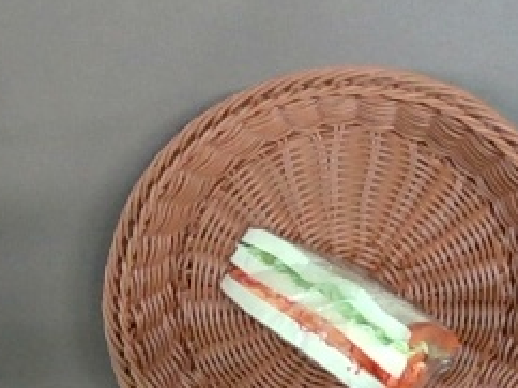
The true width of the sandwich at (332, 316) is 5 cm.
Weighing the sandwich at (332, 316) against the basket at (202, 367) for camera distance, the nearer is the sandwich.
